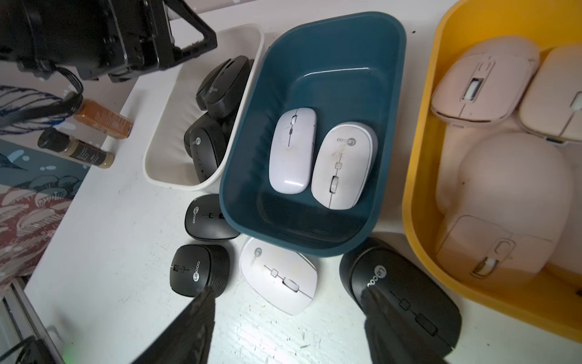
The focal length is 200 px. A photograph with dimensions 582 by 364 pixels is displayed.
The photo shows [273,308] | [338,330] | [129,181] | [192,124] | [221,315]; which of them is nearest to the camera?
[338,330]

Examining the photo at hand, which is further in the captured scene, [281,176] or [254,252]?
[281,176]

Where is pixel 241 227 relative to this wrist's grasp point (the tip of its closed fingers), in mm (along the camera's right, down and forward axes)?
(-47, -8, 102)

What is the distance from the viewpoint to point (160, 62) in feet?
0.554

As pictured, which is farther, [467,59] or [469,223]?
[467,59]

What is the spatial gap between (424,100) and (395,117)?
0.025 meters

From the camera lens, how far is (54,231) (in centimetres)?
51.0

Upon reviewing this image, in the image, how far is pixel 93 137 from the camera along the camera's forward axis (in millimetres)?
541

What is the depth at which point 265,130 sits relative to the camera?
27.5cm

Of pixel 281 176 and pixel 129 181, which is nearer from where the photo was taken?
pixel 281 176

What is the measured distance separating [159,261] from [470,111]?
415 millimetres

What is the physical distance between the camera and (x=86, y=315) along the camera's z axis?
13.43 inches

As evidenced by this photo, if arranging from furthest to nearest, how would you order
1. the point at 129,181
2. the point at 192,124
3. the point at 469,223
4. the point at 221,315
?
1. the point at 129,181
2. the point at 192,124
3. the point at 221,315
4. the point at 469,223

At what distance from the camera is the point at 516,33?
19.0cm

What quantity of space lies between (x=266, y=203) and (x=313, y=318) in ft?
0.426

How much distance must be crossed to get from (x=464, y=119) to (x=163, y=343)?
238 millimetres

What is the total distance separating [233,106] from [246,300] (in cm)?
24.0

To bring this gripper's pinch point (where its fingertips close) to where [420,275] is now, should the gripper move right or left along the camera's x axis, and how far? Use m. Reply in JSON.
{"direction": "right", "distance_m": 0.107}

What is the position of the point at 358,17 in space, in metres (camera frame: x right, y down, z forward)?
(0.078, -0.167, 0.226)

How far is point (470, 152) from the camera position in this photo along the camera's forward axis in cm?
16.1

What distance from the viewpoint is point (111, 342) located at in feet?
0.994

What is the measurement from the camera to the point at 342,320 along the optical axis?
19.9 cm

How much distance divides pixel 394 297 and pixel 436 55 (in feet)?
0.631

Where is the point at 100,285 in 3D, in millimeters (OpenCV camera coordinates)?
(-327, 171, 351)

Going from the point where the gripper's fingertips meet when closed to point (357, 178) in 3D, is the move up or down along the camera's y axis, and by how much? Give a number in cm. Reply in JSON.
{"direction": "up", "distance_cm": 5.1}

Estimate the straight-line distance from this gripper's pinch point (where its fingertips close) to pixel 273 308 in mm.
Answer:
157

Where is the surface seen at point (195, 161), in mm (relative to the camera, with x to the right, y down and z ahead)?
(-132, -24, 288)
